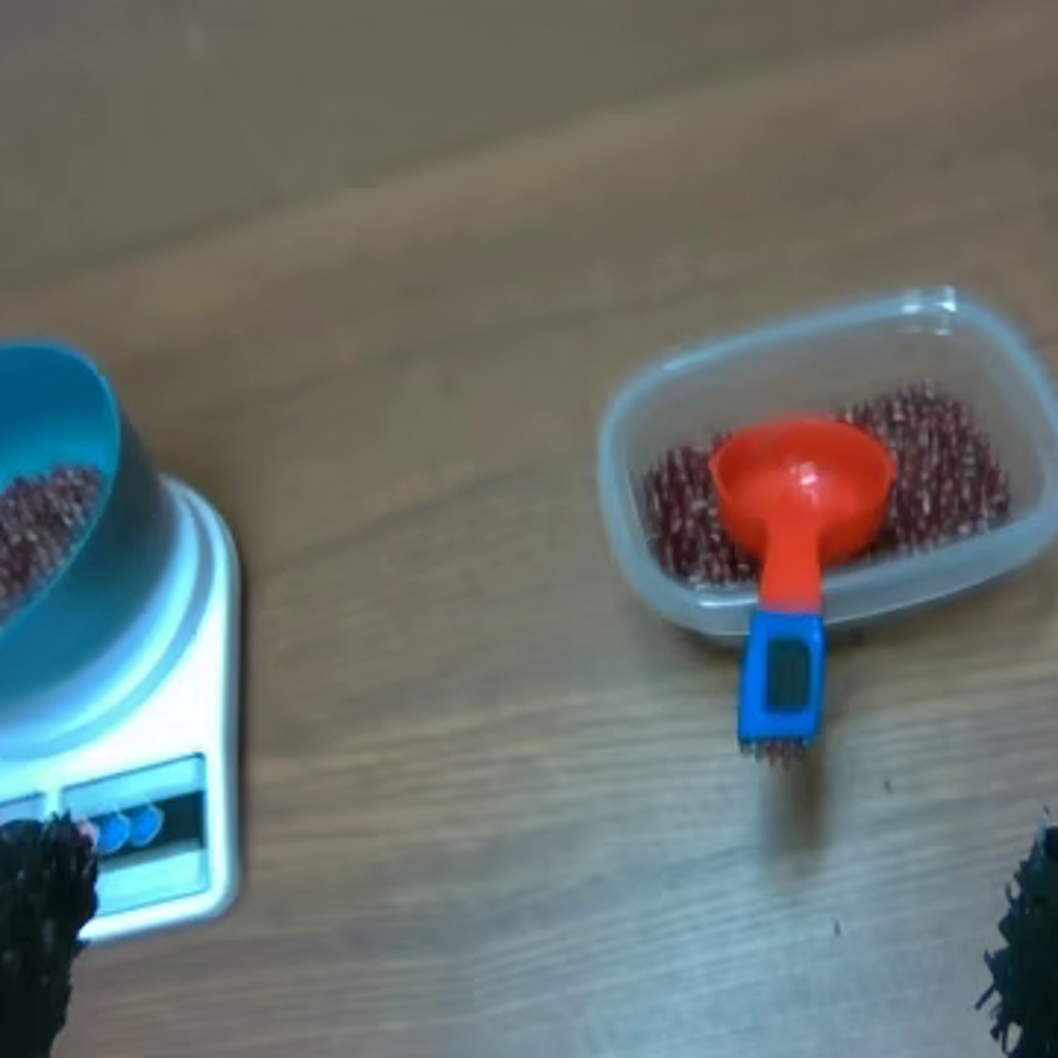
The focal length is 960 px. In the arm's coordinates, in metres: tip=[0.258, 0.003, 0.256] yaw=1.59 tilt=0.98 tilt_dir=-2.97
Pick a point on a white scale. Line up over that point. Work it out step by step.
White scale: pixel (113, 750)
Going straight down, the gripper lands at: (730, 1027)
Error right in the picture ≈ -0.247 m
Error up in the picture ≈ 0.103 m
Picture right, in the arm's axes = (cos(yaw), sin(yaw)) = (cos(1.59), sin(1.59)) = (-0.019, 1.000)
Picture up, in the arm's axes = (-sin(yaw), cos(yaw)) = (-1.000, -0.019)
Move = error right × picture right + error up × picture up = -0.247 × (-0.019, 1.000) + 0.103 × (-1.000, -0.019) = (-0.098, -0.249) m
Target = tip + move = (0.258, 0.003) + (-0.098, -0.249) = (0.160, -0.246) m
Distance to move = √((-0.098)² + (-0.249)²) = 0.268 m
Already lined up (within 0.02 m)? 0.268 ≥ 0.02, so no
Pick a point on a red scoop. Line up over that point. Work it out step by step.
Red scoop: pixel (797, 468)
Going straight down, the gripper lands at: (730, 1027)
Error right in the picture ≈ 0.044 m
Error up in the picture ≈ 0.188 m
Picture right, in the arm's axes = (cos(yaw), sin(yaw)) = (cos(1.59), sin(1.59)) = (-0.019, 1.000)
Picture up, in the arm's axes = (-sin(yaw), cos(yaw)) = (-1.000, -0.019)
Move = error right × picture right + error up × picture up = 0.044 × (-0.019, 1.000) + 0.188 × (-1.000, -0.019) = (-0.189, 0.040) m
Target = tip + move = (0.258, 0.003) + (-0.189, 0.040) = (0.069, 0.043) m
Distance to move = √((-0.189)² + 0.040²) = 0.193 m
Already lined up (within 0.02 m)? 0.193 ≥ 0.02, so no
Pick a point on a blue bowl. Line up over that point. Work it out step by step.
Blue bowl: pixel (10, 412)
Going straight down, the gripper lands at: (730, 1027)
Error right in the picture ≈ -0.310 m
Error up in the picture ≈ 0.252 m
Picture right, in the arm's axes = (cos(yaw), sin(yaw)) = (cos(1.59), sin(1.59)) = (-0.019, 1.000)
Picture up, in the arm's axes = (-sin(yaw), cos(yaw)) = (-1.000, -0.019)
Move = error right × picture right + error up × picture up = -0.310 × (-0.019, 1.000) + 0.252 × (-1.000, -0.019) = (-0.246, -0.315) m
Target = tip + move = (0.258, 0.003) + (-0.246, -0.315) = (0.012, -0.312) m
Distance to move = √((-0.246)² + (-0.315)²) = 0.400 m
Already lined up (within 0.02 m)? 0.400 ≥ 0.02, so no
